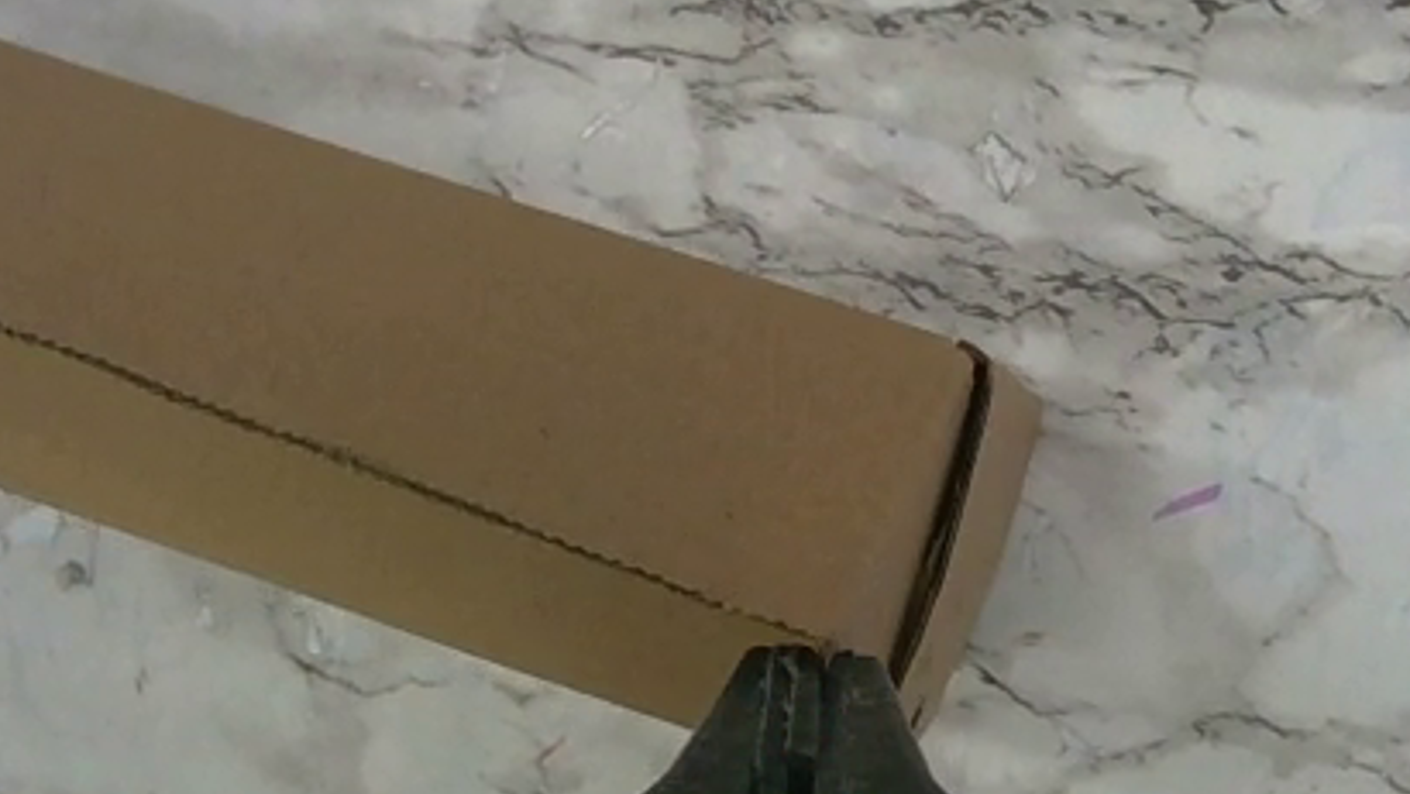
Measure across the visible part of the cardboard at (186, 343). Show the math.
Actual size ≈ 5.6 cm
Endpoints: (125, 527), (259, 126)
Size in pixels = √((259 − 125)² + (527 − 126)²) = 423 px
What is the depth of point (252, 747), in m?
0.287
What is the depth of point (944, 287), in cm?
25.9
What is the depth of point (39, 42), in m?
0.287
